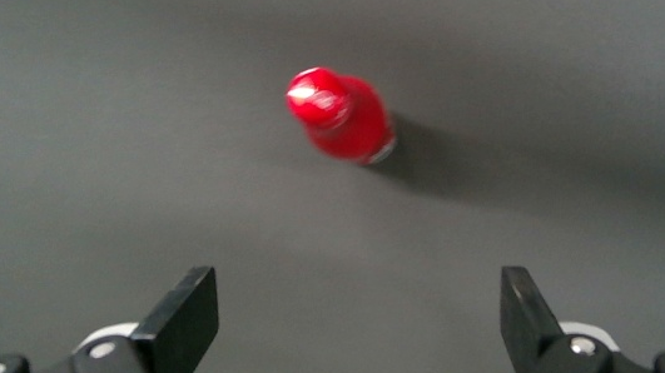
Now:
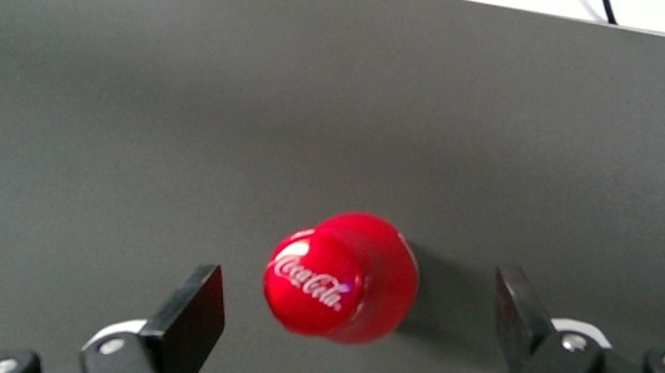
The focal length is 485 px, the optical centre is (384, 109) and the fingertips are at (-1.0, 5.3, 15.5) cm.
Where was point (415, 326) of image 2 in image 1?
[391, 172]
